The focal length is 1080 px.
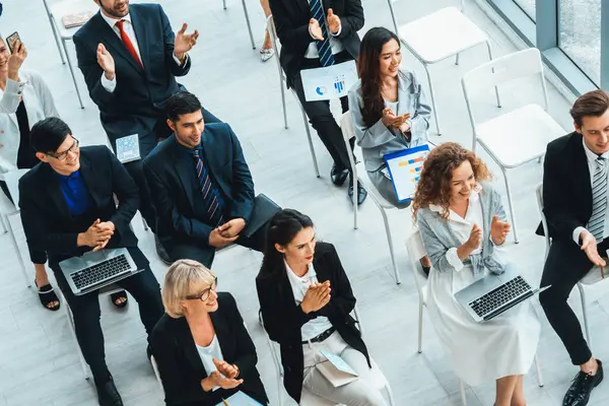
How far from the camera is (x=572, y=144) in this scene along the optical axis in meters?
5.46

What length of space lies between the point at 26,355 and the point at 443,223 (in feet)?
8.52

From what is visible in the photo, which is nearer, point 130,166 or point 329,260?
point 329,260

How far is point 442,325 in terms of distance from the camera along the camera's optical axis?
5441 millimetres

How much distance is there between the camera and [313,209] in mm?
6906

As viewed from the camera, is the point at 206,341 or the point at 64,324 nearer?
the point at 206,341

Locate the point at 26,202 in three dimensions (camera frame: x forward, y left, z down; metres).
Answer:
(5.78, 1.48, 0.00)

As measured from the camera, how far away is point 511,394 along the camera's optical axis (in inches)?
211

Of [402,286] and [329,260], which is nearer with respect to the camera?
[329,260]

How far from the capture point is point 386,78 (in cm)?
623

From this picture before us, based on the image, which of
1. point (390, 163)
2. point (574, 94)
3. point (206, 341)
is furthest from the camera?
point (574, 94)

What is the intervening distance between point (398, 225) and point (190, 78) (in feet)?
7.55

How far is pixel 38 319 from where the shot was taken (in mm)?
6516

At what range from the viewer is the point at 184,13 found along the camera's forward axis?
28.7 ft

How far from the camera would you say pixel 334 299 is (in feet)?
17.5

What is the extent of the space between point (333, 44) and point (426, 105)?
0.90 metres

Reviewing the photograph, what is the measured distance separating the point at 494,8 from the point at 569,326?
11.0 feet

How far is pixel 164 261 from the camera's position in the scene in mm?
6016

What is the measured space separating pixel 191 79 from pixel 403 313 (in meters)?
2.88

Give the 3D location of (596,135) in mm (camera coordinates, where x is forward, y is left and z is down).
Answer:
(5324, -1435, -332)

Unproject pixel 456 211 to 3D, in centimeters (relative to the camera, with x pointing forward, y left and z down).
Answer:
(539, -76, 4)

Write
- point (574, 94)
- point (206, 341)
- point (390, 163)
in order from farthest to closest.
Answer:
1. point (574, 94)
2. point (390, 163)
3. point (206, 341)

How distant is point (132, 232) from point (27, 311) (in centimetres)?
105
